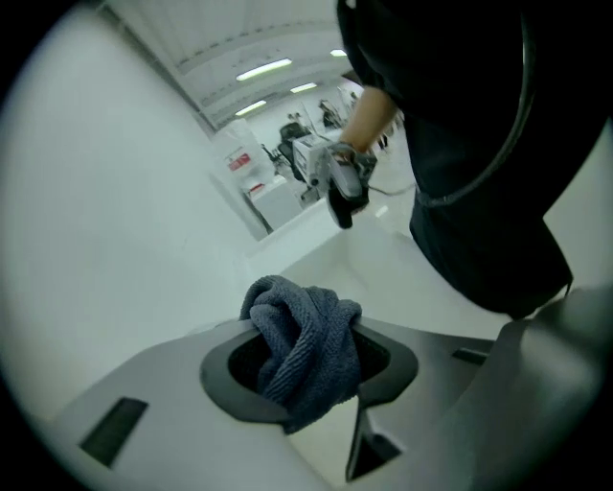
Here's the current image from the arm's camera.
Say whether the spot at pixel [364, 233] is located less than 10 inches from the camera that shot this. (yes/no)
No
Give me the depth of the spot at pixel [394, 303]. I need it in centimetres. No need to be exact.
Roughly 30 centimetres.
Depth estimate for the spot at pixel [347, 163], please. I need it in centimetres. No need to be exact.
20 centimetres.
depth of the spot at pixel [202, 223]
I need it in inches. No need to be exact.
That's 19 inches.
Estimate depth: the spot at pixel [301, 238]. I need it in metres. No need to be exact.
Around 0.57 metres.
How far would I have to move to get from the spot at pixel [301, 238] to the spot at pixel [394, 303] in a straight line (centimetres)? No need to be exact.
Around 39 centimetres.
